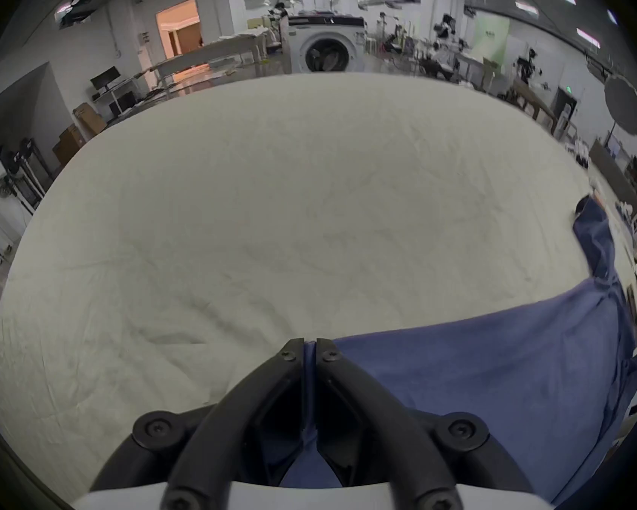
Please tell me the depth of pixel (339, 94) as seen from the camera.
359 millimeters, roughly.
Tell me the distance from the camera to pixel (441, 90).
Somewhere near 469 millimeters.
How far apart are pixel (340, 106) and pixel (198, 76) in real space, point to point?
That's roughly 6050 millimeters.
I want to know how far pixel (373, 127) is from the camera.
Looks like 271 millimeters.
